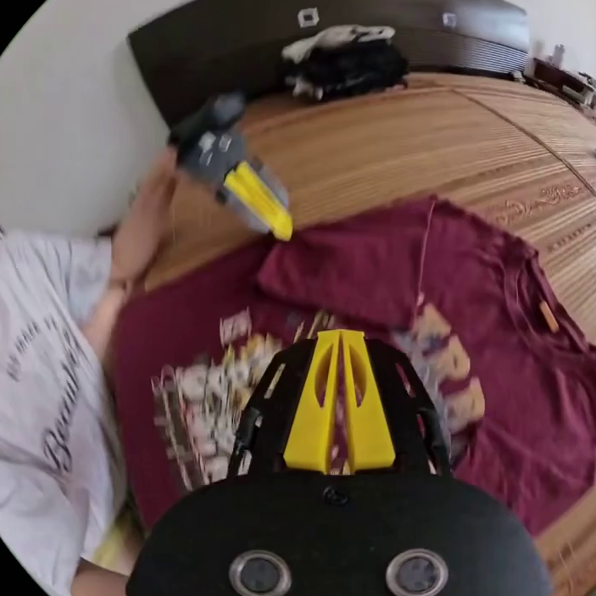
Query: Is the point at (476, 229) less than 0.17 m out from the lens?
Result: No
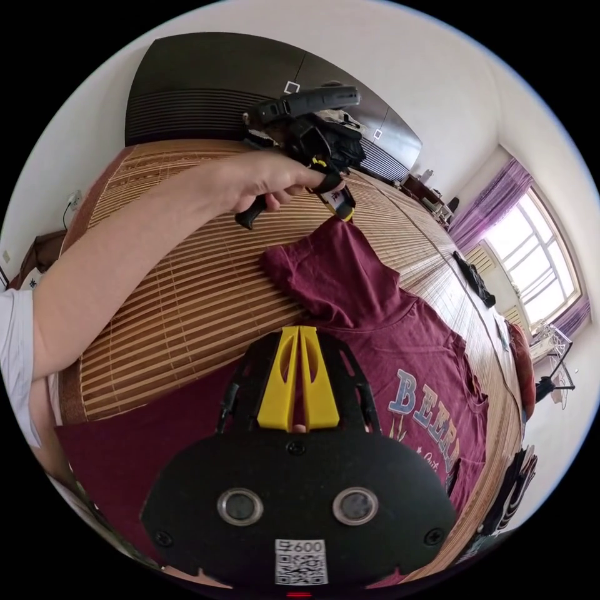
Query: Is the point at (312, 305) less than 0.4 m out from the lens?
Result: Yes
